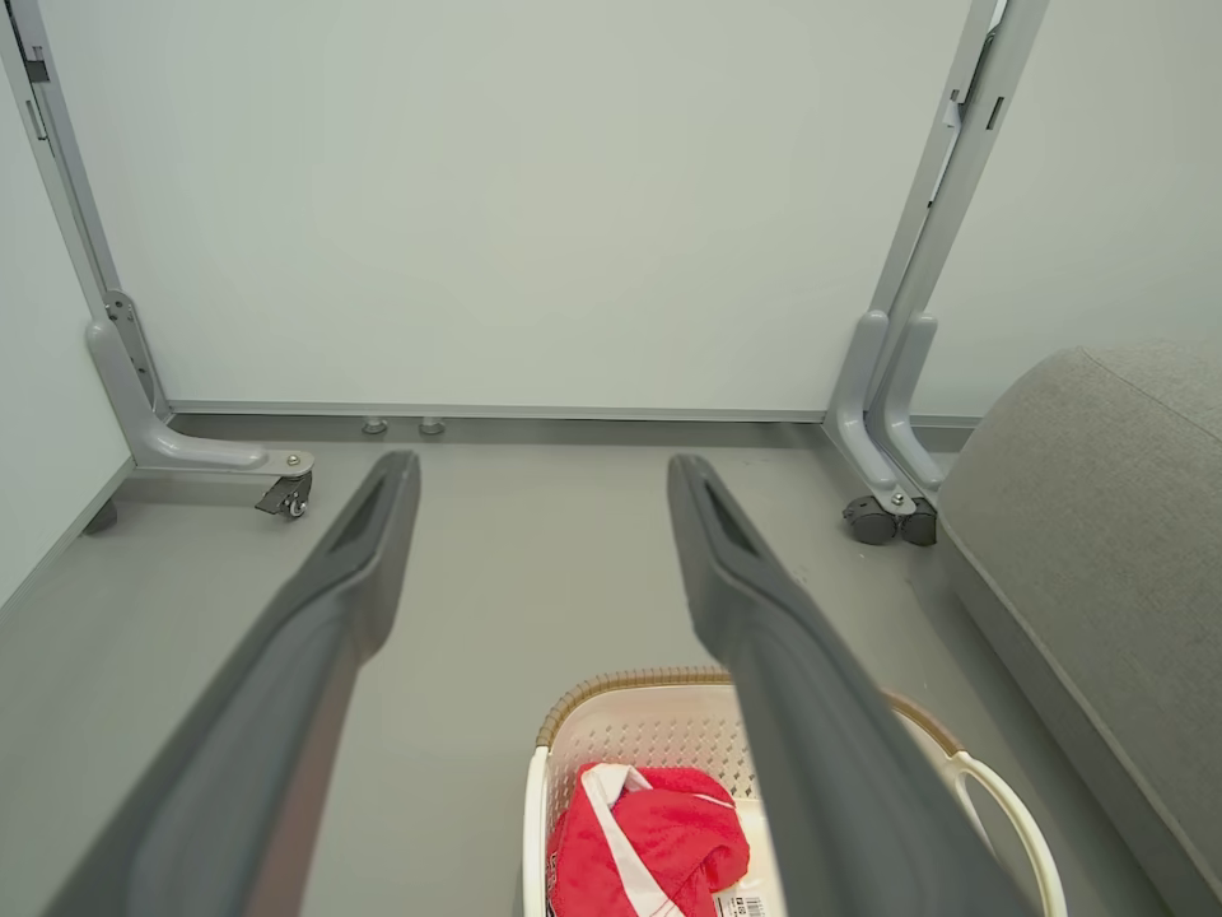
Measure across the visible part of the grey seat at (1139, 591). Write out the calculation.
True size ≈ 40.8 cm
Opposite edges: (1139, 348), (1139, 859)
Apparent size = 859 − 348 = 511 px
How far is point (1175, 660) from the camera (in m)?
0.414
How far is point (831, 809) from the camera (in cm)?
5.9
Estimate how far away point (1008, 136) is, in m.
0.696
